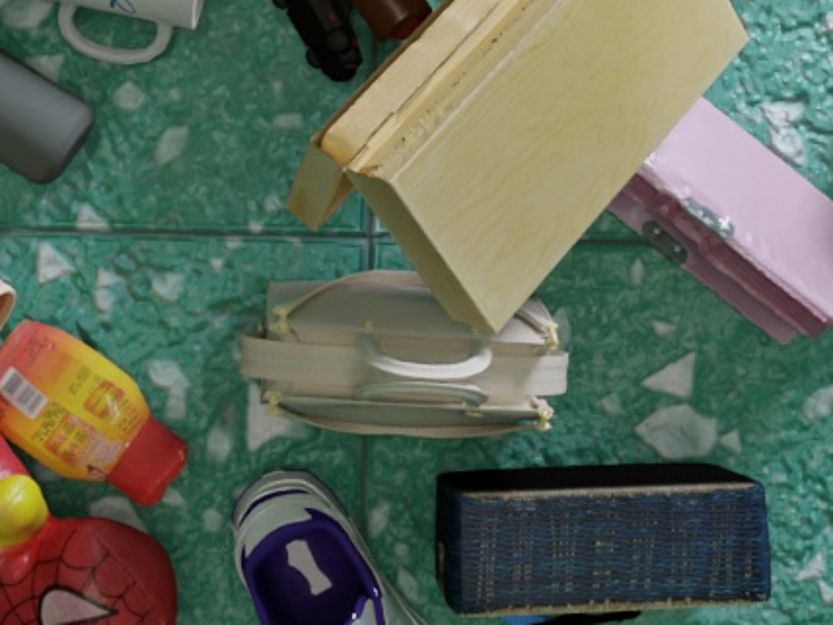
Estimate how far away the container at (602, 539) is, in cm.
108.3
